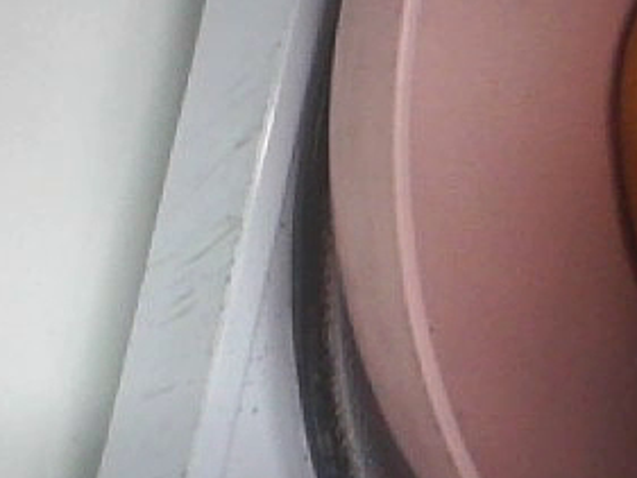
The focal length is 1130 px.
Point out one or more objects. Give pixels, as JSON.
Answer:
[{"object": "glass turntable", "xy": [341, 476]}]

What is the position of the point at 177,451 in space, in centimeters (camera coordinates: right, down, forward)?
(-2.1, 3.2, 16.6)

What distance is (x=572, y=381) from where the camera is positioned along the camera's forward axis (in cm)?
24.4

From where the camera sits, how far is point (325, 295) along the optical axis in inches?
7.95

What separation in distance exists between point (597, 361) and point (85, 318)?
111 mm

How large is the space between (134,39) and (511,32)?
0.08 metres

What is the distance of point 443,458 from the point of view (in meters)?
0.18

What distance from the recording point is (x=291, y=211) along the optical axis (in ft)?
0.66

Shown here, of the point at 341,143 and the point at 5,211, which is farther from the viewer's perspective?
the point at 5,211

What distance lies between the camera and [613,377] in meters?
0.25

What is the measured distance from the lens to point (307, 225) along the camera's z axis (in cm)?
20.0

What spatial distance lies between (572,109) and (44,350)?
0.12m

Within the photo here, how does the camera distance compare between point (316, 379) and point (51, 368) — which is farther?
point (51, 368)

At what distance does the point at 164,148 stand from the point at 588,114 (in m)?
0.09

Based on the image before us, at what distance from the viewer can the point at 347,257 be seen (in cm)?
18.3

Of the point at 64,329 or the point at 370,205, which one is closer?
the point at 370,205

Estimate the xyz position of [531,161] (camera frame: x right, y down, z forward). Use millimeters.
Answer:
(44, -16, 235)

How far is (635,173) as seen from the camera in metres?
0.25
